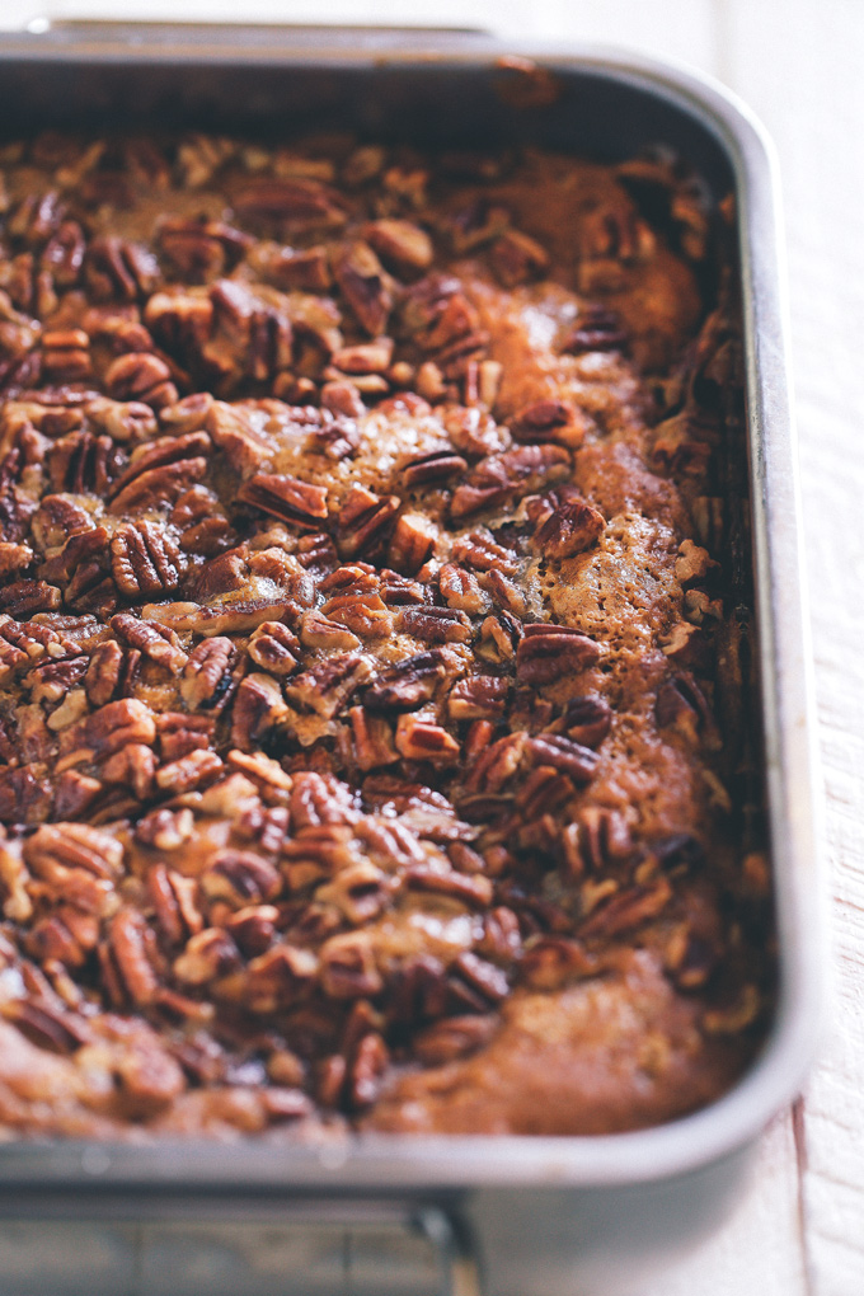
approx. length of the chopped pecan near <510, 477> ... 2.5 centimetres
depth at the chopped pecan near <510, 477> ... 35.2 centimetres
